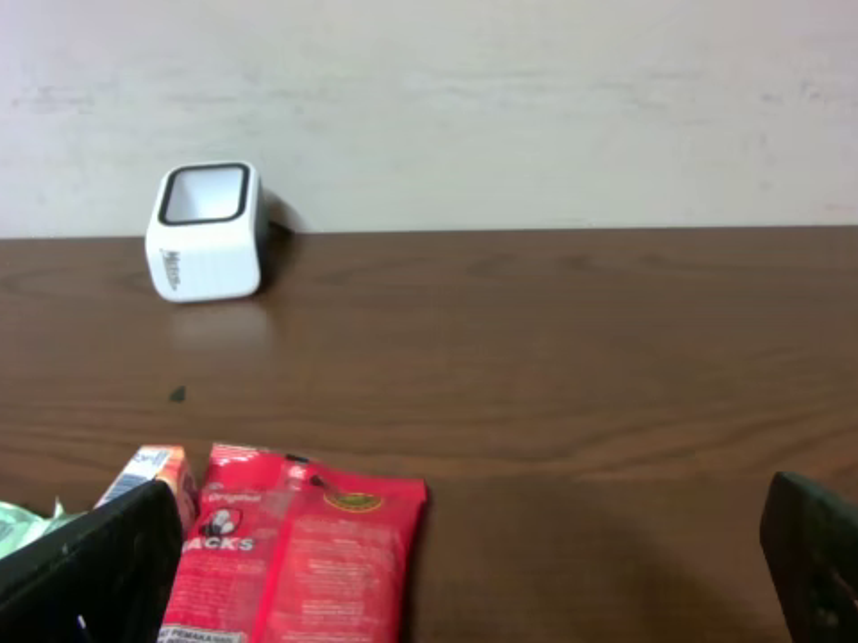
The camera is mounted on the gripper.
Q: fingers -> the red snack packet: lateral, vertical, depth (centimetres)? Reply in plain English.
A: Reaching the red snack packet means the fingers travel 6.9 cm left, 11.5 cm down and 10.8 cm forward.
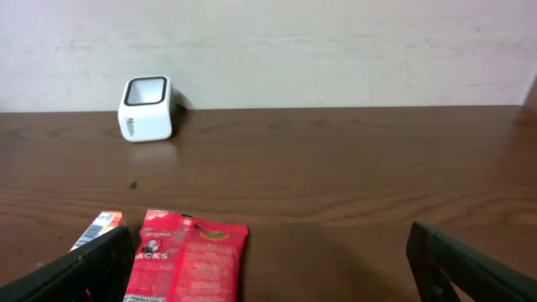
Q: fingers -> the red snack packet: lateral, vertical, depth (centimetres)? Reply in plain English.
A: Reaching the red snack packet means the fingers travel 6.9 cm left, 11.6 cm down and 10.3 cm forward.
